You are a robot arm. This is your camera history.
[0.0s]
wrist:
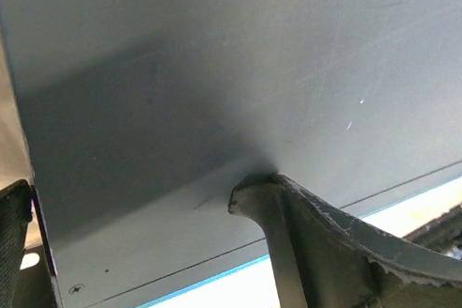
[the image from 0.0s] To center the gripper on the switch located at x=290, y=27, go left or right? right
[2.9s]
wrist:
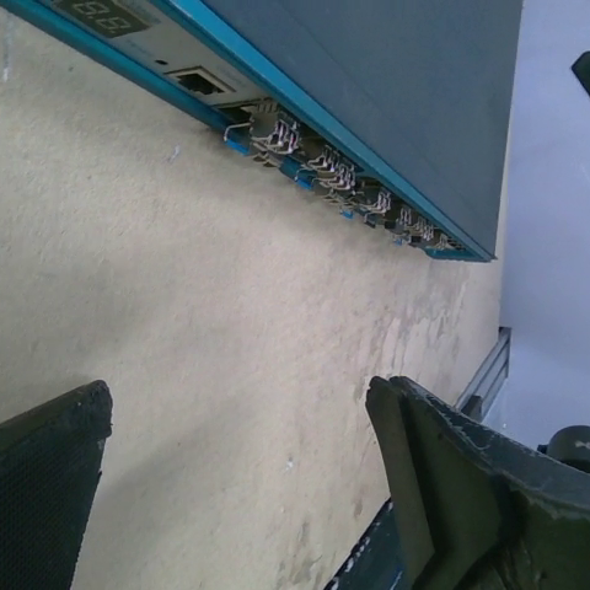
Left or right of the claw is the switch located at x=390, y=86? right
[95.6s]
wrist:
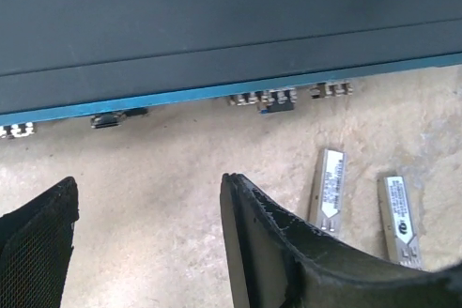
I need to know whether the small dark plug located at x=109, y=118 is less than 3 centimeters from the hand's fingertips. no
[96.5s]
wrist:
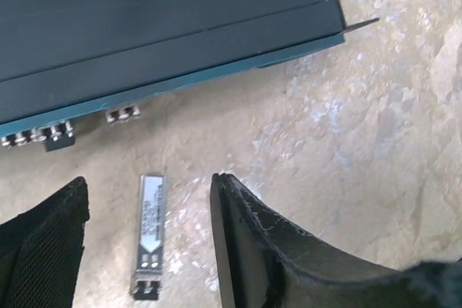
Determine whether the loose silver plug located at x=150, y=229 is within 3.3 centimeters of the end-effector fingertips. no
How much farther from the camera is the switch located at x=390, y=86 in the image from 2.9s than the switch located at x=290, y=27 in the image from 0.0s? 7.8 centimeters
